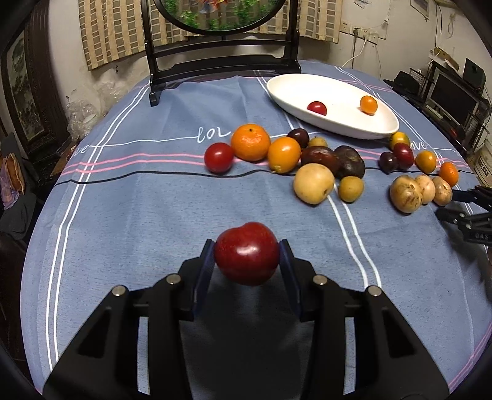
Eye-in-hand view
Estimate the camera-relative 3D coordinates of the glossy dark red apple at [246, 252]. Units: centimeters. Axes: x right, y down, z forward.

(0.1, 3.2, 10.2)

